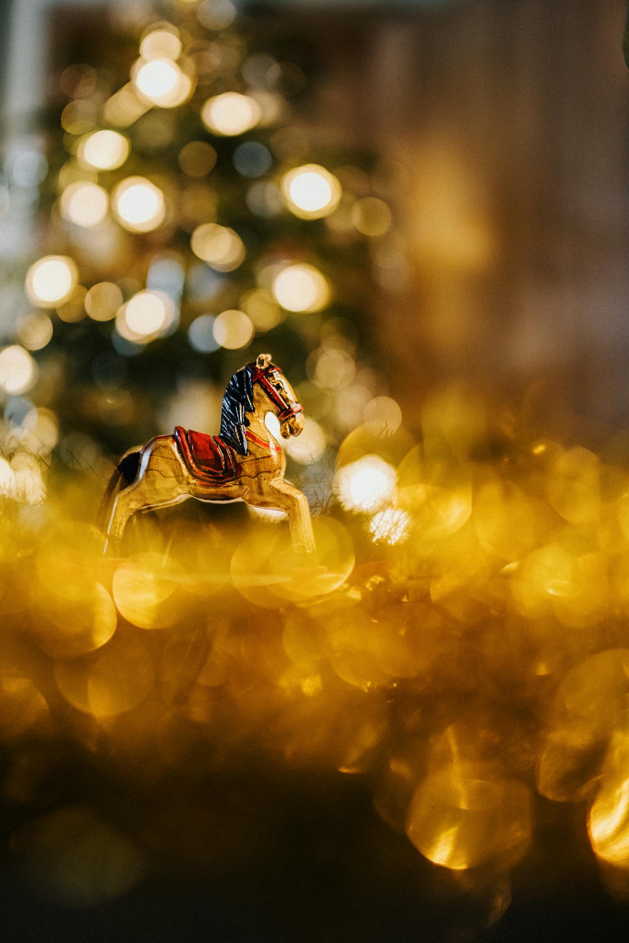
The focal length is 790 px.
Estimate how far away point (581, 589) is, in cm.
25.1
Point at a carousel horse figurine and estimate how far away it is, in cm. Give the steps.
Position in the image: (217, 459)
Endpoints: (100, 512), (302, 422)
Apparent span = √((302 − 100)² + (512 − 422)²) = 221 px
Physical span ≈ 7.6 cm
Distance = focal length × physical span ÷ apparent span = 790 × 7.6 ÷ 221 = 27.2 cm
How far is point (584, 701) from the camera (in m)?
0.244
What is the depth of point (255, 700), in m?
0.233
